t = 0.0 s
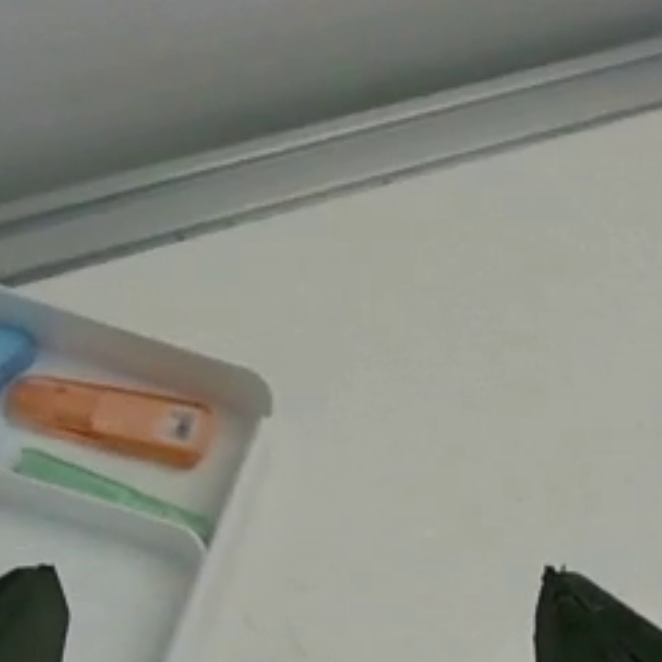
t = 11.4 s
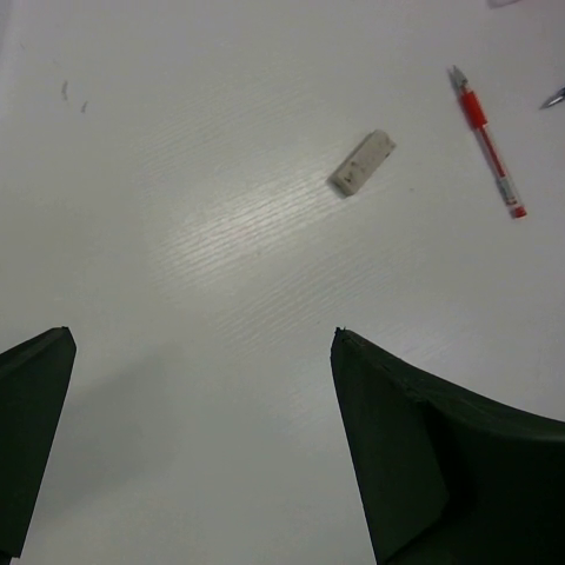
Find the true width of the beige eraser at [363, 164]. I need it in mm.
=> about 23 mm
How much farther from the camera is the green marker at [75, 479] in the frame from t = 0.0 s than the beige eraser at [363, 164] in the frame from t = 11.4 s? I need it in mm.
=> 83 mm
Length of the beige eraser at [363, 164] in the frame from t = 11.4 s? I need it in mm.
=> about 60 mm
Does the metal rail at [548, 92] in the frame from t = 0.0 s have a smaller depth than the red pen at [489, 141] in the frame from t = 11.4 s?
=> no
